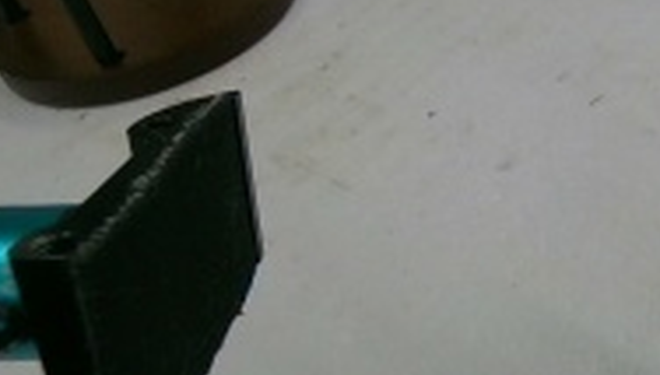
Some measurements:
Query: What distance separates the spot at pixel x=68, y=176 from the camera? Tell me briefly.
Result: Close to 23.1 cm.
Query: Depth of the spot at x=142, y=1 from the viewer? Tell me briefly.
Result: About 28.2 cm from the camera.
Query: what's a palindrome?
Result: it's a word or phrase that reads the same forwards and backwards, like "level".
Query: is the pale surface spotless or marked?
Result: marked with small specks
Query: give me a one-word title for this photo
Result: gripper
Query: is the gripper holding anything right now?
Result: nothing that can be seen
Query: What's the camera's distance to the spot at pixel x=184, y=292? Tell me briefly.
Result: It's about 9.0 cm away.
